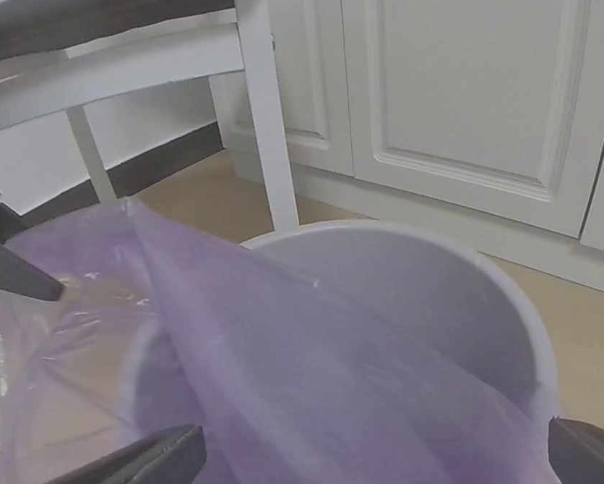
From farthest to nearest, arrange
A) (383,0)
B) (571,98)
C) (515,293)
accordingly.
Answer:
(383,0) > (571,98) > (515,293)

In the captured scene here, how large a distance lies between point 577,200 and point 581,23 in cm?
23.2

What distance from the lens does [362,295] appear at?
0.984 feet

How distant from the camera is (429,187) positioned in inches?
23.04

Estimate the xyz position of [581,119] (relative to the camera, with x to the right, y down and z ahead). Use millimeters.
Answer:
(338, -153, 368)

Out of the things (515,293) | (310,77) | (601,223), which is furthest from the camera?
(310,77)

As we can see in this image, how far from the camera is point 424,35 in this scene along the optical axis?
1.506 ft

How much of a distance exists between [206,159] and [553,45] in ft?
3.184

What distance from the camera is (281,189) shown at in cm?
35.9

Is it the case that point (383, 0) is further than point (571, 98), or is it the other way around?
point (383, 0)

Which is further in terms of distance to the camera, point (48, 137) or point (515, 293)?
point (48, 137)

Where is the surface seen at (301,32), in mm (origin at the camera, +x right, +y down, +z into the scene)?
(-9, -356, 595)

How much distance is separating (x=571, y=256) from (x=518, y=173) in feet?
0.502

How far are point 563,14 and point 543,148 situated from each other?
174 millimetres

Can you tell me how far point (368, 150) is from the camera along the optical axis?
634 millimetres

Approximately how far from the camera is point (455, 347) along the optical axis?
254mm

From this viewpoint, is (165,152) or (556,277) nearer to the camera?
(556,277)

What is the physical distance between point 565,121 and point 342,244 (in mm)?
350

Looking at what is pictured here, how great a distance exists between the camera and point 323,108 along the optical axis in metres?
0.655

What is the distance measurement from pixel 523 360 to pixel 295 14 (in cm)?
62.7

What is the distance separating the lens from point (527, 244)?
0.513 meters

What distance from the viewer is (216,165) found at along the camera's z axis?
1.077 meters

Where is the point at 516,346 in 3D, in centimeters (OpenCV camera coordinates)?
(11.6, 5.8, 17.9)
